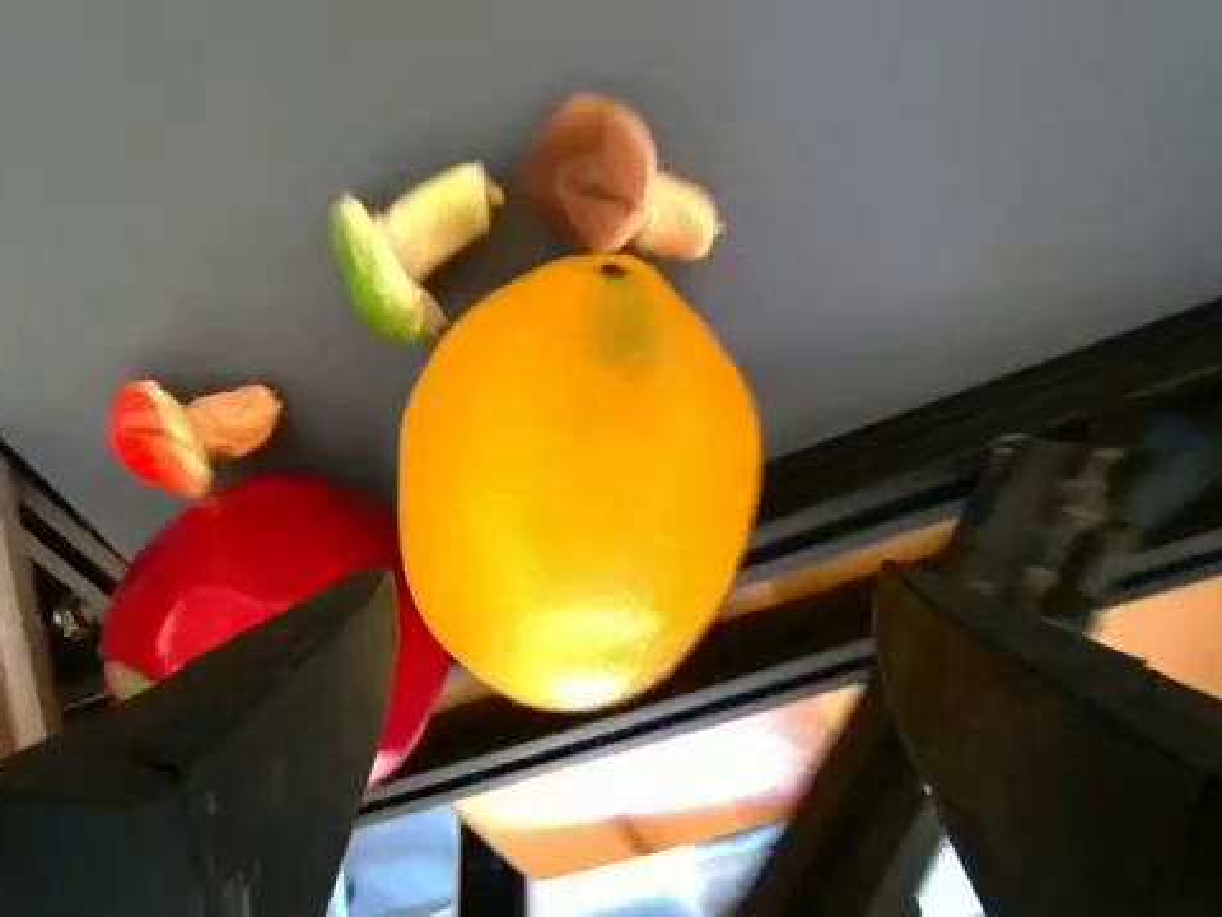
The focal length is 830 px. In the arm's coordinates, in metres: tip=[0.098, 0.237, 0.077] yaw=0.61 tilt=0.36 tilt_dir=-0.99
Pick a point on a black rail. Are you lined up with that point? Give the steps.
Black rail: pixel (1185, 436)
Going straight down, the gripper lands at: (631, 319)
Gap right in the picture ≈ 0.101 m
Gap up in the picture ≈ -0.012 m
Picture right, in the arm's axes = (cos(yaw), sin(yaw)) = (cos(0.61), sin(0.61)) = (0.820, 0.573)
Picture up, in the arm's axes = (-sin(yaw), cos(yaw)) = (-0.573, 0.820)
Move = gap right · picture right + gap up · picture up = 0.101 · (0.820, 0.573) + (-0.012) · (-0.573, 0.820) = (0.090, 0.048) m
Goal = tip + move = (0.098, 0.237) + (0.090, 0.048) = (0.188, 0.285) m
Length of the move = √(0.090² + 0.048²) = 0.102 m
Lined up (within 0.02 m)? 0.102 ≥ 0.02, so no
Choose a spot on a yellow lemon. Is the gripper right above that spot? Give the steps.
Yellow lemon: pixel (579, 480)
Going straight down, the gripper lands at: (631, 319)
Gap right in the picture ≈ -0.010 m
Gap up in the picture ≈ 0.010 m, ignoring height (the point only appears below the landing spot because of the viewpoint)
Picture right, in the arm's axes = (cos(yaw), sin(yaw)) = (cos(0.61), sin(0.61)) = (0.820, 0.573)
Picture up, in the arm's axes = (-sin(yaw), cos(yaw)) = (-0.573, 0.820)
Move = gap right · picture right + gap up · picture up = -0.010 · (0.820, 0.573) + 0.010 · (-0.573, 0.820) = (-0.014, 0.002) m
Goal = tip + move = (0.098, 0.237) + (-0.014, 0.002) = (0.084, 0.239) m
Length of the move = √((-0.014)² + 0.002²) = 0.014 m
Lined up (within 0.02 m)? 0.014 < 0.02, so yes
